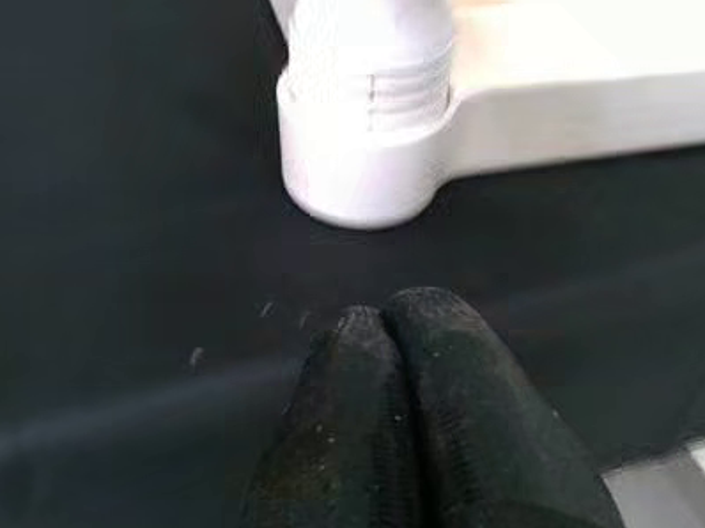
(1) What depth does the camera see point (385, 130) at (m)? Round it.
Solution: Approximately 0.23 meters
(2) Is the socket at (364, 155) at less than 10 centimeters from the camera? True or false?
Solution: False
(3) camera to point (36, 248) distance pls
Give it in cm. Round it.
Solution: Approximately 24 centimeters
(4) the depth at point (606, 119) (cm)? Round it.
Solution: Approximately 28 centimeters
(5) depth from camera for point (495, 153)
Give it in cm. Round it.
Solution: Approximately 27 centimeters
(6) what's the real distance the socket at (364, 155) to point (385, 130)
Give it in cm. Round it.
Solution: Approximately 1 centimeter
